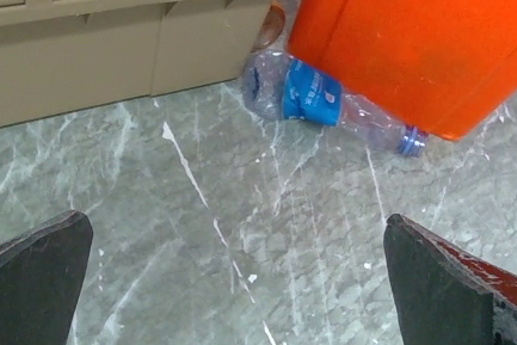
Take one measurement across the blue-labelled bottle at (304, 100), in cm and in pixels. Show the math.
Real size ≈ 20.3 cm
Edge pixels: (244, 70), (415, 156)
Size in the image = √((415 − 244)² + (156 − 70)²) = 191 px
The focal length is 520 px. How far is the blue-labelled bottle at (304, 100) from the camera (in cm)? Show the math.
Depth = focal length × real size ÷ size in the image = 520 × 20.3 ÷ 191 = 55.3 cm
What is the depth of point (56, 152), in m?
0.463
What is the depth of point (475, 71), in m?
0.501
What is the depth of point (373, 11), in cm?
49.2
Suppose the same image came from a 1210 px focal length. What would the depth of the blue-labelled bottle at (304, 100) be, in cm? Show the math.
Depth = focal length × real size ÷ size in the image = 1210 × 20.3 ÷ 191 = 128.6 cm
